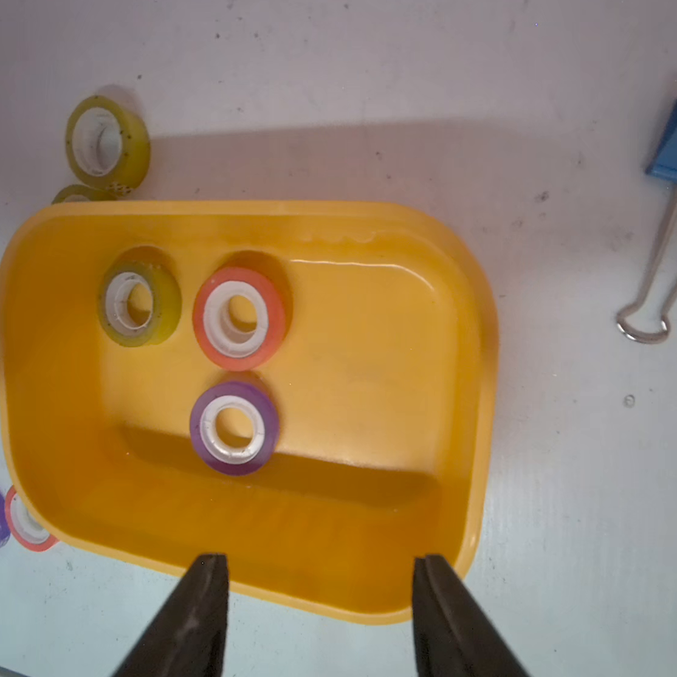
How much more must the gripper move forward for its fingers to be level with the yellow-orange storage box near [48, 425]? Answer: around 0.133 meters
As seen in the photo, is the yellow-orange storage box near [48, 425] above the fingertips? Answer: yes
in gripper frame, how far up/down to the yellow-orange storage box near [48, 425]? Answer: down: 0.059 meters
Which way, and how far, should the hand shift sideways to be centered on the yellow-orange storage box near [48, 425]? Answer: left: 0.169 meters
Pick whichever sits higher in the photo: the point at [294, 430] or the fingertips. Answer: the point at [294, 430]
